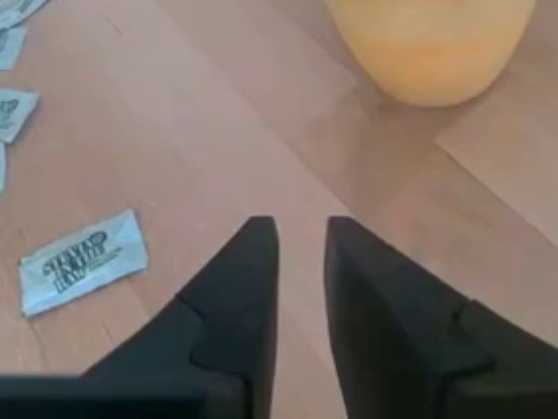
From this vantage point, how far off is the point at [400, 336]? I need it in meters.
Answer:
0.070
Looking at this photo, is the point at [543, 322] farther from the camera than the point at [169, 102]? Reply YES or NO.
Answer:
NO
Depth reading at the point at [211, 114]? I need it in meters.
Answer:
0.317
What's the distance from my viewpoint to the point at [159, 251]? I need it in meters.
Answer:
0.285
Okay, the point at [509, 296] versus the point at [157, 155]: which one's closer to the camera?
Answer:
point at [509, 296]
What is the direct line distance between the point at [211, 114] and the point at [157, 155]? I need it in meters.
Answer:
0.034
